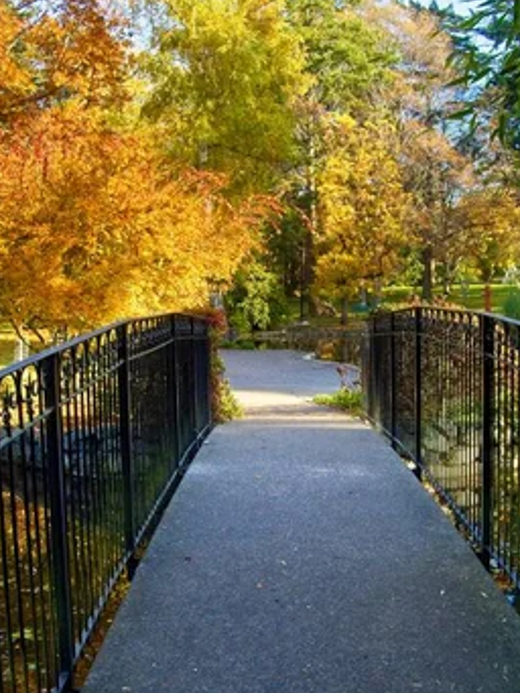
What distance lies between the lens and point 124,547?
4.00 m

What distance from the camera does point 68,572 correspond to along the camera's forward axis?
2.83m

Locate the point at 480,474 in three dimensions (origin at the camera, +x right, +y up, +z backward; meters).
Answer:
(1.07, -0.62, -4.36)

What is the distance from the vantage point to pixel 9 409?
237 cm

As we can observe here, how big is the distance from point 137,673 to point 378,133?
2166 cm

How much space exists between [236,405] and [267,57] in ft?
37.9

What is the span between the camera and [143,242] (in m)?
9.74

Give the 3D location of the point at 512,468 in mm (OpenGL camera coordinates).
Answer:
(1114, -538, -3960)

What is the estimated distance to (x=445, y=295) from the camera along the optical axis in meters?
24.4

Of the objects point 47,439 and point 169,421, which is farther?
point 169,421

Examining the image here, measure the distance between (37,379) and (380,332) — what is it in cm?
628

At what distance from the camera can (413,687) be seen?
293 cm

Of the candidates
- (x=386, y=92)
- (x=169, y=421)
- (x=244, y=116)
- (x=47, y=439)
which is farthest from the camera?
(x=386, y=92)

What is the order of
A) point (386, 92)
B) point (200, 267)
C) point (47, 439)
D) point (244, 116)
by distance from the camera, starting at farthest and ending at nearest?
point (386, 92) > point (244, 116) > point (200, 267) > point (47, 439)

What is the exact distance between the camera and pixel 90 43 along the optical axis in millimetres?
13936

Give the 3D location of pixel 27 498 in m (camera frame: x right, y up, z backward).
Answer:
(-0.68, -0.45, -2.65)

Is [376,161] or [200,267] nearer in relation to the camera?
[200,267]

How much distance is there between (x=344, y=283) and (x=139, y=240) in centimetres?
1546

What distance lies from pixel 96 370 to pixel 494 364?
6.00 ft

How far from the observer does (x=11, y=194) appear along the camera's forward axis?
965 cm

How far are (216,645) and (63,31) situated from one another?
41.5 ft

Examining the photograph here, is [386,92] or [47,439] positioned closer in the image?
[47,439]

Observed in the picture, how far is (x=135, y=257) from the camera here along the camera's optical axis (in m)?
9.78
